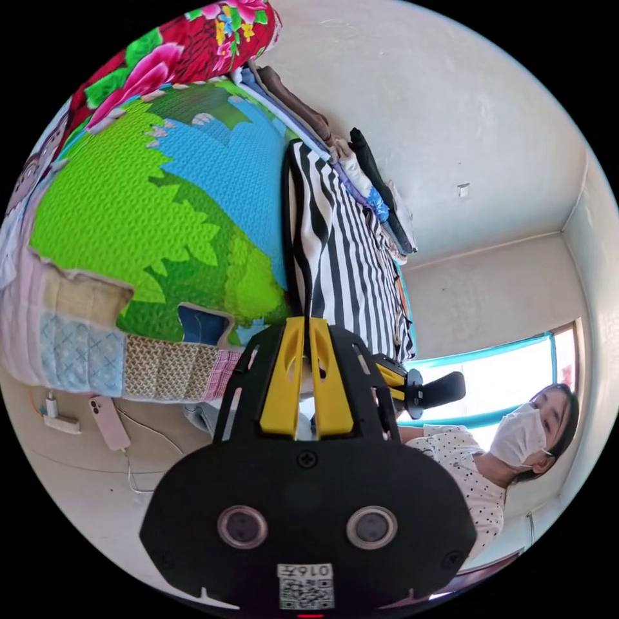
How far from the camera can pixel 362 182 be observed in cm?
72.4

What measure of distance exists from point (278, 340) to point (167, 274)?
0.114 m

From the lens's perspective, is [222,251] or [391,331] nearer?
[222,251]

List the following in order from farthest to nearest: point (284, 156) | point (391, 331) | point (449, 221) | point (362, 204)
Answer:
1. point (449, 221)
2. point (362, 204)
3. point (391, 331)
4. point (284, 156)

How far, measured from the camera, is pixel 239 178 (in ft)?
0.654

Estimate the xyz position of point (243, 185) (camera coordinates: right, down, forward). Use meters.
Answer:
(-0.094, -0.180, 0.205)

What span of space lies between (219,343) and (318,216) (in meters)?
0.313

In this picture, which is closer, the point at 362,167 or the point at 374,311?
the point at 374,311

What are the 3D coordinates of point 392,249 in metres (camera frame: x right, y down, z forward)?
(0.603, -0.480, 1.214)

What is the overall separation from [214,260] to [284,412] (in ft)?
0.519

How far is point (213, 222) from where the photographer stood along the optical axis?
0.531ft

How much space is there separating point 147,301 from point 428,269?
3052 millimetres

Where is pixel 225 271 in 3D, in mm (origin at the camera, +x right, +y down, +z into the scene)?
(-87, -45, 171)

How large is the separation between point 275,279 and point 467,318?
280.0cm

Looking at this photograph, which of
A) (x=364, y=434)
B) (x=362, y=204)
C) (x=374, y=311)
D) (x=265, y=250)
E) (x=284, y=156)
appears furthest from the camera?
(x=362, y=204)

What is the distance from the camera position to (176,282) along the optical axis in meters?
0.127

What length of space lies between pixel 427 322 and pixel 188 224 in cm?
285.6

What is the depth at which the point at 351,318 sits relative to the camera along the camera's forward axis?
397mm

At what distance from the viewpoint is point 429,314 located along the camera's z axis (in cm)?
232.3

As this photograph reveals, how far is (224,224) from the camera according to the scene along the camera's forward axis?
174 mm

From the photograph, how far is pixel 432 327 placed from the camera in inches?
89.51

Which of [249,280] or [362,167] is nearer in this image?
[249,280]

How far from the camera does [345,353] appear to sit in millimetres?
91
